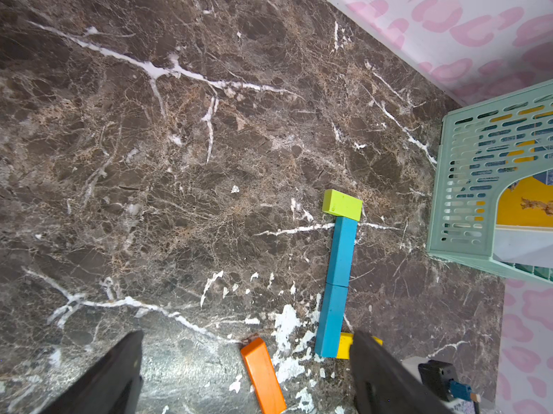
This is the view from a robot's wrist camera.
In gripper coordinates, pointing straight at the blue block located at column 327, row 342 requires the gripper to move down.
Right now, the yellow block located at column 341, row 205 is 278 mm from the gripper tips.
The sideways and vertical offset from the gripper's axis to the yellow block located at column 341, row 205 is 131 mm to the right and 54 mm down.
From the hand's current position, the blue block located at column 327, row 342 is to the right.
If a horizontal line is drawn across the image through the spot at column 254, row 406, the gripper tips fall above it.
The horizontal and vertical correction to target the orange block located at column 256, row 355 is 10 mm to the right and 180 mm down.
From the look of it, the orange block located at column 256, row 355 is 280 mm from the camera.
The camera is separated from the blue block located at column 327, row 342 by 321 mm.
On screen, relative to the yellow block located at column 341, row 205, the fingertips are lower.
